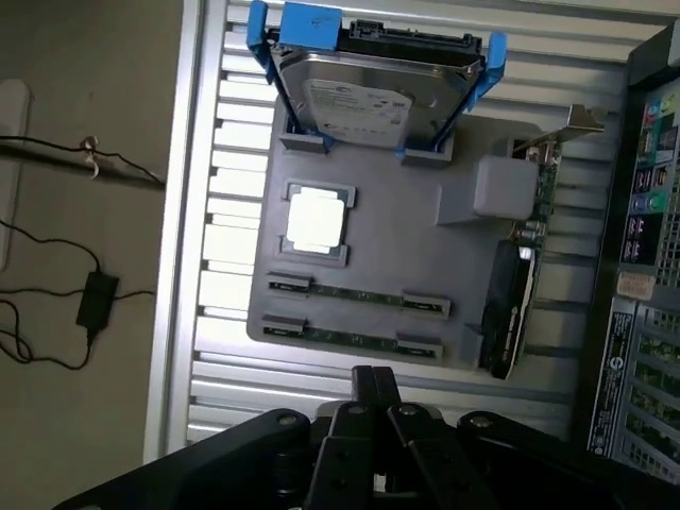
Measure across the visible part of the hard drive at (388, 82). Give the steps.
True size ~ 11.1 cm
Edge pixels: (261, 64), (480, 96)
Apparent size = sqrt((480 - 261)**2 + (96 - 64)**2) = 221 px
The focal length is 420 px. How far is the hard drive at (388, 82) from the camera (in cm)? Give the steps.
Distance = focal length * true size / apparent size = 420 * 11.1 / 221 = 21.1 cm
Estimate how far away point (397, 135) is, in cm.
29.2
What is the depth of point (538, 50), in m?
0.336
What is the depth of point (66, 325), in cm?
124.0
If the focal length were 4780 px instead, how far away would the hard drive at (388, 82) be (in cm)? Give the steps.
Distance = focal length * true size / apparent size = 4780 * 11.1 / 221 = 240.1 cm
